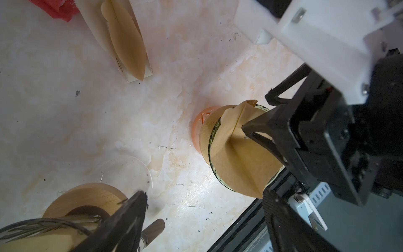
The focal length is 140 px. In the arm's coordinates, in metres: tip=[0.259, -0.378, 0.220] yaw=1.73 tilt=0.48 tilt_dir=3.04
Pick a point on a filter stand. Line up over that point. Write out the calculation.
Filter stand: at (139, 71)
Going straight down, the gripper lands at: (189, 144)
Offset right in the picture ~ -0.089 m
Offset up in the picture ~ 0.132 m
Picture right, in the arm's axes = (cos(yaw), sin(yaw)) = (cos(1.73), sin(1.73)) = (-0.159, 0.987)
Picture up, in the arm's axes = (-sin(yaw), cos(yaw)) = (-0.987, -0.159)
Move = offset right * picture right + offset up * picture up = -0.089 * (-0.159, 0.987) + 0.132 * (-0.987, -0.159) = (-0.116, -0.109) m
Target = tip + move = (0.259, -0.378) + (-0.116, -0.109) = (0.143, -0.487) m
Length of the move = sqrt((-0.116)**2 + (-0.109)**2) = 0.159 m
Lined up to begin with (within 0.02 m)? 0.159 >= 0.02, so no
